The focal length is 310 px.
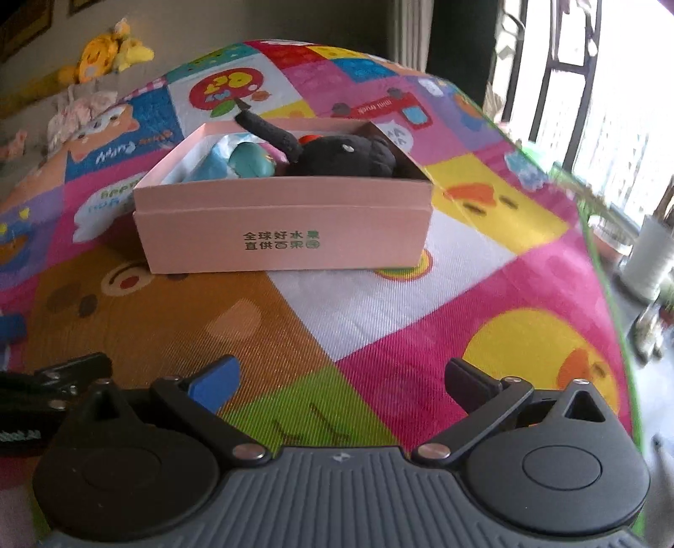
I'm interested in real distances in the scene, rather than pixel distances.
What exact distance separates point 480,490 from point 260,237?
17.9 centimetres

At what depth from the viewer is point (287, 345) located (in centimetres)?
16.8

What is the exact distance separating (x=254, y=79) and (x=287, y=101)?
0.094 m

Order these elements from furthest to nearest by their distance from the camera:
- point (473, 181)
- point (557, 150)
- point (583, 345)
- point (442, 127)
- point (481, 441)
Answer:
point (557, 150) > point (442, 127) > point (473, 181) > point (583, 345) > point (481, 441)

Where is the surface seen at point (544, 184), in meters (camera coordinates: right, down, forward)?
(0.319, -0.157, 0.402)

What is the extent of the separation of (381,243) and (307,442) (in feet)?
0.438

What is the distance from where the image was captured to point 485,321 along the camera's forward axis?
19.0cm

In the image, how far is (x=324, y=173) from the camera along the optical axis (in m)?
0.206

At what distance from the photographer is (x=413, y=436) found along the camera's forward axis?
0.131m

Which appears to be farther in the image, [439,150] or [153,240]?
[439,150]

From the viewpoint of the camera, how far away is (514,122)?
2.766m

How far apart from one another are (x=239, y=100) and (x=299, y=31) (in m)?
0.975

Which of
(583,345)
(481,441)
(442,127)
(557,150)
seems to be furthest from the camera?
(557,150)

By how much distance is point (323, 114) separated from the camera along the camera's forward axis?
0.423 meters

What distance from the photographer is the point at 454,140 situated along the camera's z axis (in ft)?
1.445

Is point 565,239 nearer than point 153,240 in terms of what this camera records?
No

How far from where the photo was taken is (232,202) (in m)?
0.174

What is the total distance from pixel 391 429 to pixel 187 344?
0.385 feet

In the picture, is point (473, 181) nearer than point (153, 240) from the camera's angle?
No

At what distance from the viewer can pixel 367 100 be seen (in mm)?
439

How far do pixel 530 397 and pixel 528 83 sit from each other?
3700 mm

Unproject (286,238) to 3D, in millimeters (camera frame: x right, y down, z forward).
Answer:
(-34, -29, 195)

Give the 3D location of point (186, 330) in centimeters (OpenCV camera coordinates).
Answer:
(-9.0, 2.7, 16.7)
